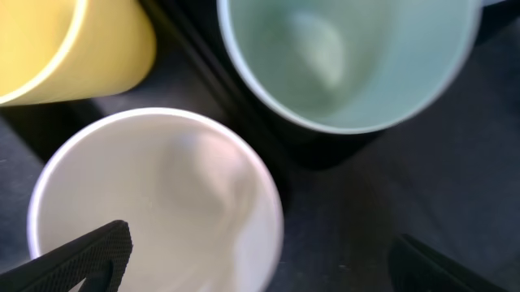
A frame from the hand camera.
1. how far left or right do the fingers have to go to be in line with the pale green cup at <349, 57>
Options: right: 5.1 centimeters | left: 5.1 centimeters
right: 5.1 centimeters
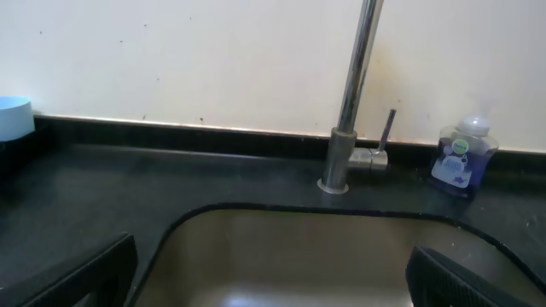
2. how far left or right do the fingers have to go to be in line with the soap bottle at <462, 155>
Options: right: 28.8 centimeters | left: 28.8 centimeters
right: 28.8 centimeters
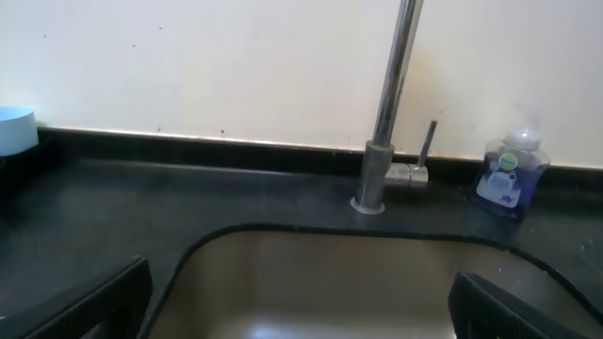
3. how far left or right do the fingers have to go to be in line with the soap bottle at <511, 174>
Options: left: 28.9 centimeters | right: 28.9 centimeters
right: 28.9 centimeters
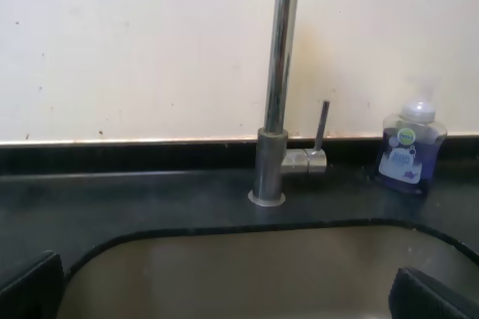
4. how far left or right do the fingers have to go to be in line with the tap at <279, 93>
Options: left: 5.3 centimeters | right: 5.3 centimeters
right: 5.3 centimeters
